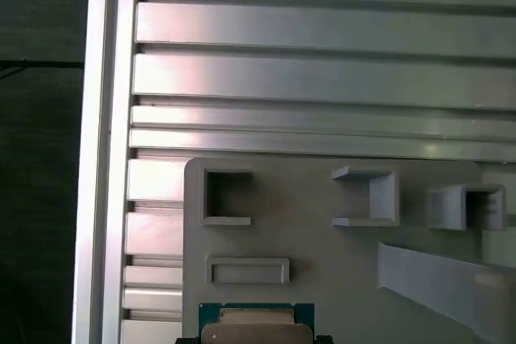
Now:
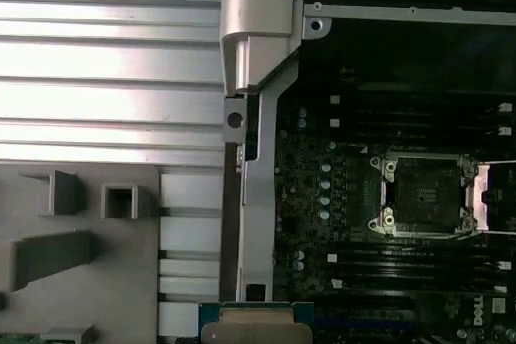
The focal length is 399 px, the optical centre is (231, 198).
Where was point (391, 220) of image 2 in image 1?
out of view
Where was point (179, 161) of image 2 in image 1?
[502, 159]
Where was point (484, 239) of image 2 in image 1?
out of view
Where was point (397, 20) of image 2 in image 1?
out of view
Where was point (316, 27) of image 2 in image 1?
out of view
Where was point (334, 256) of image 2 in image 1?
out of view
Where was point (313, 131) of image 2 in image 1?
out of view
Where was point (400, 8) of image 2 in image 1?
out of view
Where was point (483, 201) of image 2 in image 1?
out of view
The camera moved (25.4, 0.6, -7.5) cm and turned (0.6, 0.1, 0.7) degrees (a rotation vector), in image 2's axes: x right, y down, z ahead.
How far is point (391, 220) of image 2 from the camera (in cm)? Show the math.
Same point in image 1: out of view, so can't triangulate
Estimated depth ≈ 34.8 cm
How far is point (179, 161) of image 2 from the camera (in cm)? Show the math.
Same point in image 1: (502, 159)
Lens distortion: small
Corrected for the turn = (502, 159) rotated by (-0.6, -0.1, -0.7) degrees = (500, 160)
Shift in x = 500 - 179 = 321 px
Pixels from centre = 500 - 231 = 269 px
Depth = (focal length * move right - pixels from centre * move ahead) / shift = (399 * 25.4 - 269 * (-7.5)) / 321 = (10134.6 - (-2017.5)) / 321 = 12152.1 / 321 = 37.9 cm
